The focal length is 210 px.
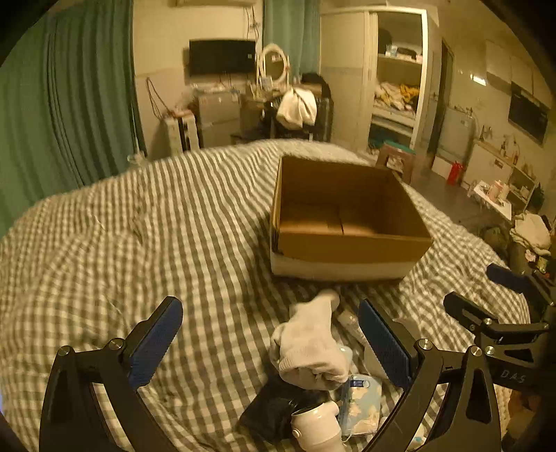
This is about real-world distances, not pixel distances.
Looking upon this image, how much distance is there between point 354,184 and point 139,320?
1.393 ft

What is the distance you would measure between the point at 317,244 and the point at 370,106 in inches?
104.90

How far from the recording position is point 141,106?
1.55 m

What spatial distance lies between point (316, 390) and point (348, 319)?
0.11 metres

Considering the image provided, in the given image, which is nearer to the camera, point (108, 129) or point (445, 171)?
point (108, 129)

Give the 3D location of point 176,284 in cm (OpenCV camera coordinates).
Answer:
(-13.5, 6.6, 28.2)

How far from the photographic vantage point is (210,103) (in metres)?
1.62

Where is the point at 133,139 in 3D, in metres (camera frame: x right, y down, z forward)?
(-1.417, -1.033, 1.727)

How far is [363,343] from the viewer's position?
9.40 inches

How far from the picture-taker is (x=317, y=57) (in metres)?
2.07

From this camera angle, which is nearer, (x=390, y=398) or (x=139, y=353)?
(x=139, y=353)

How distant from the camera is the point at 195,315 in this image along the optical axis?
241 mm

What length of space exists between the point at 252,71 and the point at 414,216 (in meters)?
2.48

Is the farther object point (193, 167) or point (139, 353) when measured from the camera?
point (193, 167)

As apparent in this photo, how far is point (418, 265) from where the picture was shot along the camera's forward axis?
34.0cm

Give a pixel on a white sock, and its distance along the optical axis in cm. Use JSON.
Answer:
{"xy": [309, 344], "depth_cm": 18.2}

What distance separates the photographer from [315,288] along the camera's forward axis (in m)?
0.30

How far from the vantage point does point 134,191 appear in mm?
437
